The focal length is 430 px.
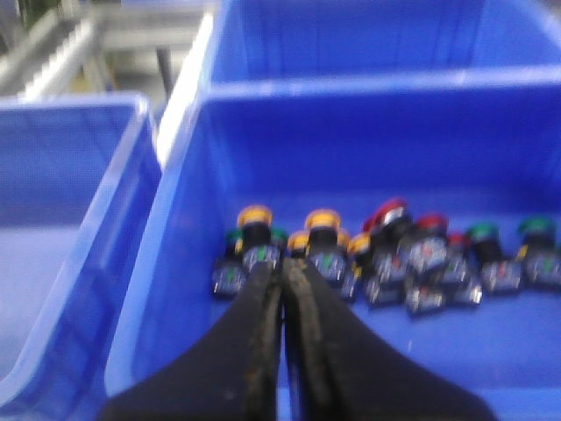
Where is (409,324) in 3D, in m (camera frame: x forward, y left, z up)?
(0.426, -0.127, -0.132)

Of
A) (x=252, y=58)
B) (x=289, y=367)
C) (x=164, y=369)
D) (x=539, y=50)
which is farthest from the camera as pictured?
(x=252, y=58)

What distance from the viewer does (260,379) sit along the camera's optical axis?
0.068m

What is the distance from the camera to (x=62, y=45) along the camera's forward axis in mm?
1091

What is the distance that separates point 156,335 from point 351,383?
26.3cm

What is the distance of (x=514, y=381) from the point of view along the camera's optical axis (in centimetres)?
38.0

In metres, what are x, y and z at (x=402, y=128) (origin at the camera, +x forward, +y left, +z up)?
(0.476, -0.134, 0.069)

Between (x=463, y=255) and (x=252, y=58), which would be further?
(x=252, y=58)

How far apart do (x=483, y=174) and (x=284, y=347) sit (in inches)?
18.27

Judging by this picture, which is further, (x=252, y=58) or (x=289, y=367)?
(x=252, y=58)

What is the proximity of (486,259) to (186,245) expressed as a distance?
29.9cm

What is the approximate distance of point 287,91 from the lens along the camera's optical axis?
45.2 centimetres

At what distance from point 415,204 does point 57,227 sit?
447 millimetres

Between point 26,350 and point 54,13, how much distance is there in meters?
1.089

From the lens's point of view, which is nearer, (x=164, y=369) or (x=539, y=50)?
(x=164, y=369)

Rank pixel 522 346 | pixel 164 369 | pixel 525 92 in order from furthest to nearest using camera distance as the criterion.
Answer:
1. pixel 525 92
2. pixel 522 346
3. pixel 164 369

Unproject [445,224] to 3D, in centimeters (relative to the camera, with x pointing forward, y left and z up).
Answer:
(44.5, -17.0, -3.4)

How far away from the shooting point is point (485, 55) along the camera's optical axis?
688 millimetres

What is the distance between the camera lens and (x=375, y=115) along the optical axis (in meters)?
0.465

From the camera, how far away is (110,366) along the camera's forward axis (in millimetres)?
254

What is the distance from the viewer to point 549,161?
19.58 inches

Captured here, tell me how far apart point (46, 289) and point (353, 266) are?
1.091 feet

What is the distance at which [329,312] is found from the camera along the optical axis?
91 millimetres
